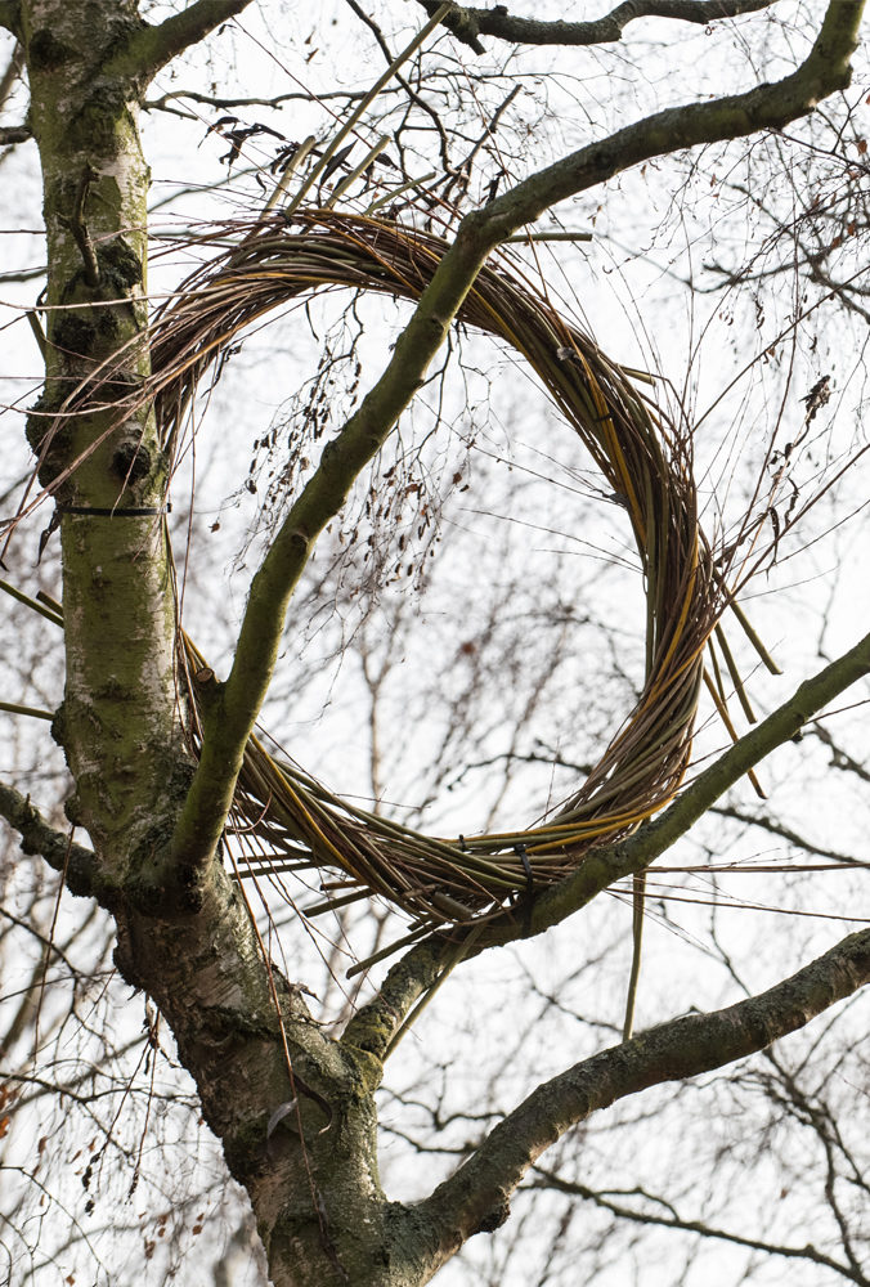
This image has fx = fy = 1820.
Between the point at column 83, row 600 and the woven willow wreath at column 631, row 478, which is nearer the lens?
The point at column 83, row 600
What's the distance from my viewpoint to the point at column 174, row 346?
About 193.0 cm
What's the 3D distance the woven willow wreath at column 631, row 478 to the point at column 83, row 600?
About 68.5 cm
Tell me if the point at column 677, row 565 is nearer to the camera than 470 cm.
Yes
